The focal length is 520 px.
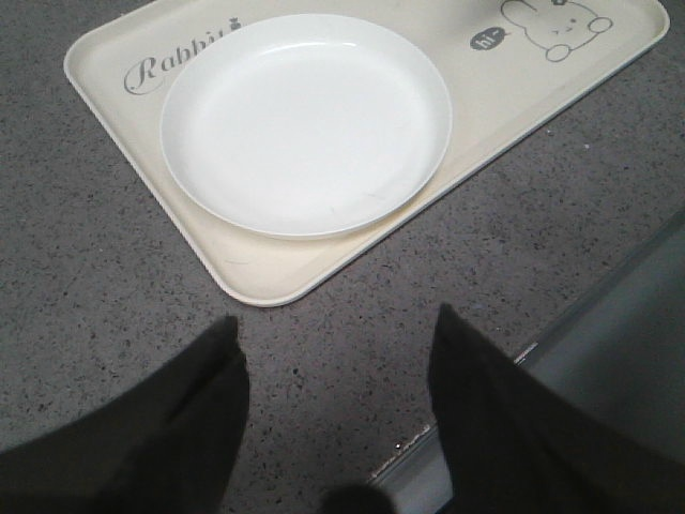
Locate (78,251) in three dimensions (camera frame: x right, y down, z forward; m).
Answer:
(-0.156, 0.011, 0.311)

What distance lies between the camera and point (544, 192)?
12.67 inches

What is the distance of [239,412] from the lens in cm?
10.9

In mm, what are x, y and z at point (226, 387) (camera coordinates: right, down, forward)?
(-22, 29, 100)

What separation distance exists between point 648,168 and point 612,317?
0.108 metres

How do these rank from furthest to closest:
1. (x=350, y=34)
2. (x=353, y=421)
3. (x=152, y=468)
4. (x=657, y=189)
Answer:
(x=350, y=34) > (x=657, y=189) > (x=353, y=421) > (x=152, y=468)

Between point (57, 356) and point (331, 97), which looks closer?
point (57, 356)

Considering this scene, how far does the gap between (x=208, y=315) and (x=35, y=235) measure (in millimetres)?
122

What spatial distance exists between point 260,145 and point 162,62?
0.113m

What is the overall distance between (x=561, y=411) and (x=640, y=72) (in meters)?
0.366

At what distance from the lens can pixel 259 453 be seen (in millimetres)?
252

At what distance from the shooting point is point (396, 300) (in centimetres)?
28.9

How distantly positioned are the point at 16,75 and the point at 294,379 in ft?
1.018

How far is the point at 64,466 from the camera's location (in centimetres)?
6.4

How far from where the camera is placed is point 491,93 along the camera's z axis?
1.188ft

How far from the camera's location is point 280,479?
246 mm

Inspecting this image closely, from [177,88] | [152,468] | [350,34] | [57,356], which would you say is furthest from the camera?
[350,34]

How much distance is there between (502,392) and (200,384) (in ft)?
0.165

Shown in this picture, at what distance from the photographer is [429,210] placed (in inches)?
12.50

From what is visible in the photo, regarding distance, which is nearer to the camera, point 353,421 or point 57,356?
point 353,421

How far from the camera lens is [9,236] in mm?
317

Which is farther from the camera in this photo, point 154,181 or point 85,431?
point 154,181

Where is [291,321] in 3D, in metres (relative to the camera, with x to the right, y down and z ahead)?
(-0.028, 0.048, 0.284)
